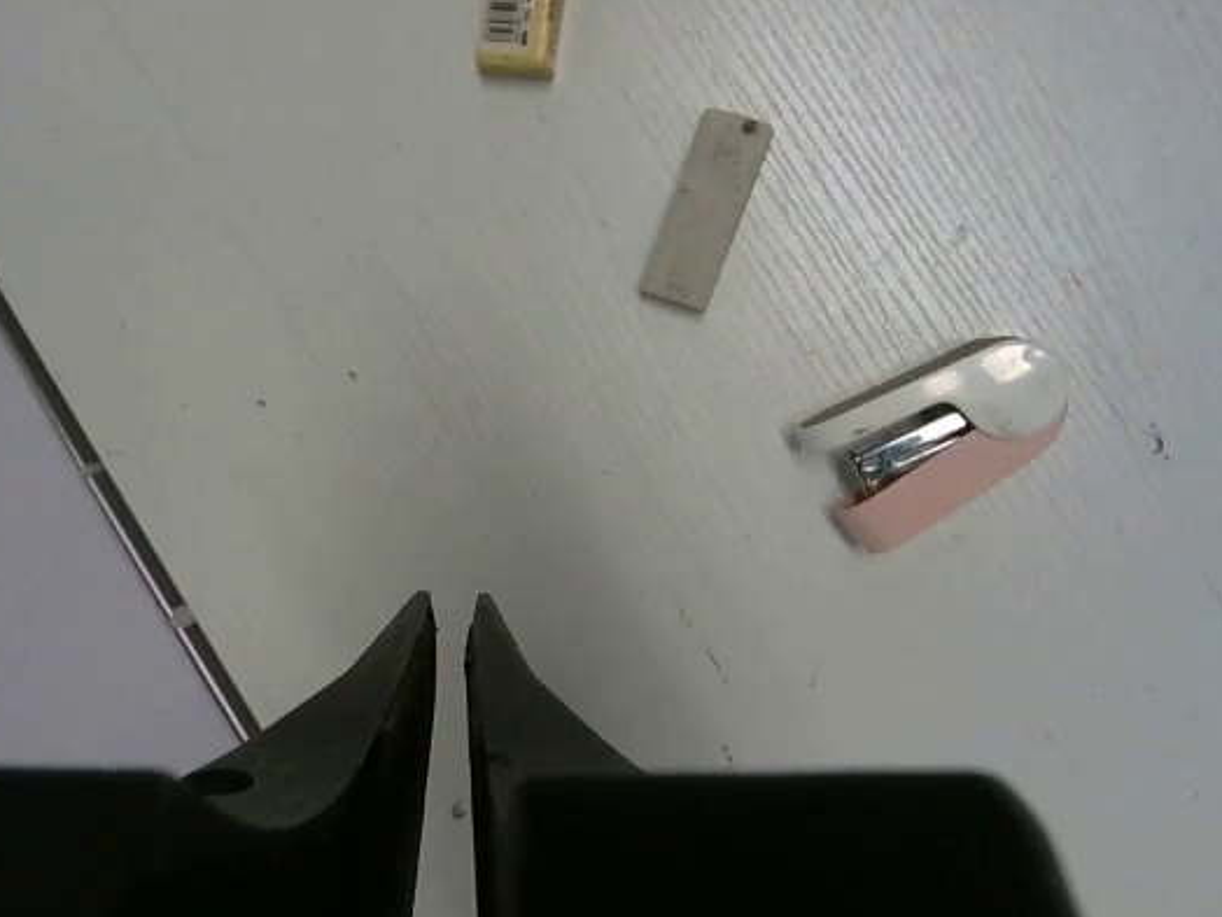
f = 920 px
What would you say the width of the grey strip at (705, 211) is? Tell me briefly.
Width-wise, the grey strip at (705, 211) comes in at 0.021 m.

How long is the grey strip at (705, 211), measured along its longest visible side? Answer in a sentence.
In real life, the grey strip at (705, 211) is about 0.055 m long.

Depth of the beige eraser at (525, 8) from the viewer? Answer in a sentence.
The scene depth at the beige eraser at (525, 8) is 0.264 m.

